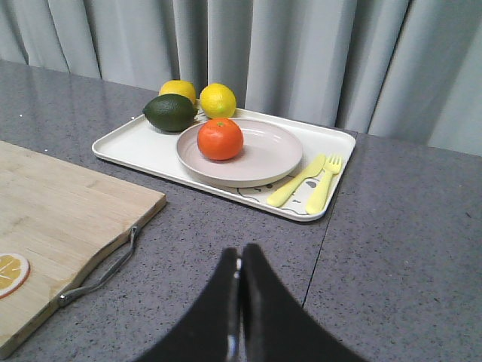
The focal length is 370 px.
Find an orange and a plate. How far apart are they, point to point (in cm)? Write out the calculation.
Orange: at (220, 136), depth ≈ 54.9 cm
Plate: at (272, 152), depth ≈ 61.3 cm
Gap across the image ≈ 8.6 cm
Depth gap = 61.3 - 54.9 = 6.4 cm
Total distance = √(gap across the image² + depth gap²) = √(8.6² + 6.4²) = 10.7 cm
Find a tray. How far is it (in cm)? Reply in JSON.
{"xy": [136, 146], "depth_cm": 60.8}
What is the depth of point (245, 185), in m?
0.509
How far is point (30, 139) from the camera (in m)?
0.615
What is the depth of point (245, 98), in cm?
79.7
